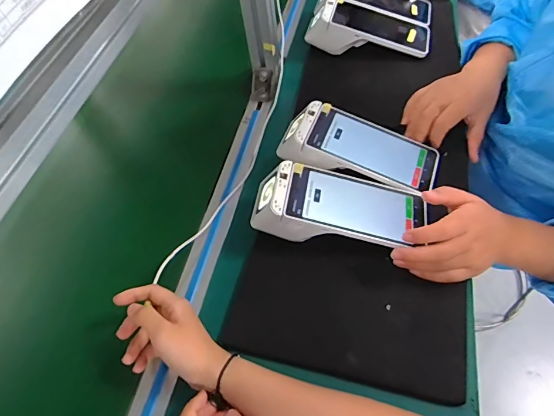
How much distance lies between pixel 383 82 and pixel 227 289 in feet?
1.35

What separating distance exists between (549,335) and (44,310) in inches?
45.86

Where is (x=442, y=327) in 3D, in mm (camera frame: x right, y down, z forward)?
(173, 124, 416)

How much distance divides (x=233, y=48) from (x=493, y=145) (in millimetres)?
565

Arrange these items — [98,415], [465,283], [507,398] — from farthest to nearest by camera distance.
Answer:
1. [507,398]
2. [98,415]
3. [465,283]

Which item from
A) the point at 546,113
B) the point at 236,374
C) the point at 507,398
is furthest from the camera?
the point at 507,398

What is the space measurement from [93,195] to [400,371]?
591 millimetres

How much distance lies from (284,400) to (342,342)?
0.298 feet

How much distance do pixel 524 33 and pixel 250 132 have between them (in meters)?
0.44

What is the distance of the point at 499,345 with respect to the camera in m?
1.06

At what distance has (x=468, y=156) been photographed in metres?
0.54

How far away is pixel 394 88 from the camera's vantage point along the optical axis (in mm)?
629

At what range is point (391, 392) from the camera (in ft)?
1.26

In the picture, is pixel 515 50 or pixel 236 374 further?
pixel 515 50

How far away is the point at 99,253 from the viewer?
2.425ft

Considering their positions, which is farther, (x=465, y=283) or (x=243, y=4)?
(x=243, y=4)

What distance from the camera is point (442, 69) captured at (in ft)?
2.11

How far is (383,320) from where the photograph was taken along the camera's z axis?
1.399 ft

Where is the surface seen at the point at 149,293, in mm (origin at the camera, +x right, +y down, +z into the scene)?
(-135, 91, 426)

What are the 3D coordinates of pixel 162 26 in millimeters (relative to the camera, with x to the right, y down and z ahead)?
(-240, -380, 840)

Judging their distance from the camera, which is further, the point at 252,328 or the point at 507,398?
the point at 507,398

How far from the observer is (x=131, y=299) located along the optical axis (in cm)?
42.1

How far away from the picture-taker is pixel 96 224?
73.5cm
